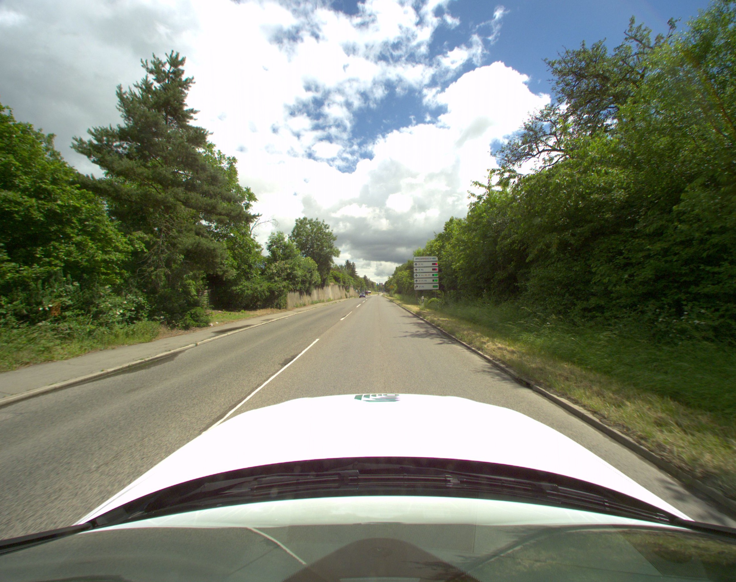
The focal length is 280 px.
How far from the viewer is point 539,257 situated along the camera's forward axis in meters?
11.4

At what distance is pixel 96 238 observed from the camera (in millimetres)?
8989

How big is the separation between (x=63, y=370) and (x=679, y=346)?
12724mm

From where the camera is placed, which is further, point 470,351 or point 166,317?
point 166,317

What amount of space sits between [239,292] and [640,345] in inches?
885

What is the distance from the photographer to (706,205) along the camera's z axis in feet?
17.4

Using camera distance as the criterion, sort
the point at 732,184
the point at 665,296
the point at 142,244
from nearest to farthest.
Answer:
the point at 732,184, the point at 665,296, the point at 142,244

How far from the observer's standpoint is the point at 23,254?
7.92 meters

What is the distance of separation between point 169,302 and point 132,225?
140 inches

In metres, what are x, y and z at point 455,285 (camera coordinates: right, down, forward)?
(6.79, -0.34, 22.68)

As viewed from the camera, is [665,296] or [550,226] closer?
[665,296]

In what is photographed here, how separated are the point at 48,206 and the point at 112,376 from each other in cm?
591

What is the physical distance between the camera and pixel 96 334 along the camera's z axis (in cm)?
852

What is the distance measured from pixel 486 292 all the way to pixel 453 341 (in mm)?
10895

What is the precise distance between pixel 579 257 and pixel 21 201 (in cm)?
1649

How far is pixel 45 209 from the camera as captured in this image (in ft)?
26.1

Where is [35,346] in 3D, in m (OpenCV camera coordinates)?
(-8.28, 1.39, 6.74)

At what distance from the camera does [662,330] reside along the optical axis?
20.0 ft

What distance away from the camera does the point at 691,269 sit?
19.4 feet

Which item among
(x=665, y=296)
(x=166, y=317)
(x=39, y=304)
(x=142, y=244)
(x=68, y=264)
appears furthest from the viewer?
(x=166, y=317)

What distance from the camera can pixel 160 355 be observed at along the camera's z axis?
7.98m

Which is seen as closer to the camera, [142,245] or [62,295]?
[62,295]

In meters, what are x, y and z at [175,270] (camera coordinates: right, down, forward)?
(-9.31, -0.85, 12.96)
